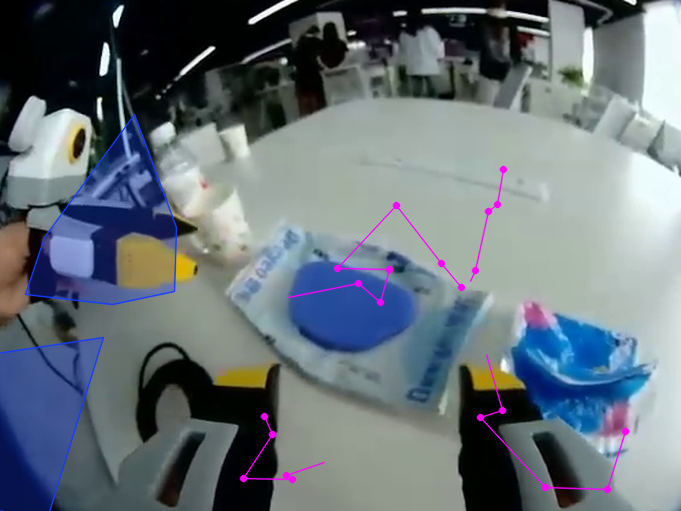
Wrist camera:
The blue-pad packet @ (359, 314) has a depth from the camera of 192 mm.
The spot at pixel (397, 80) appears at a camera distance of 2950 mm.
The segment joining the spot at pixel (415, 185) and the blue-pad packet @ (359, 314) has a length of 222 mm.
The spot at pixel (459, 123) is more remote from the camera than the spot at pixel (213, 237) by 286 mm.
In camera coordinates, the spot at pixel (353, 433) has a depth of 137 mm.
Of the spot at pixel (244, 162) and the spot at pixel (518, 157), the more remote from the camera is the spot at pixel (244, 162).
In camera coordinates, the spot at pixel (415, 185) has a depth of 336 mm.
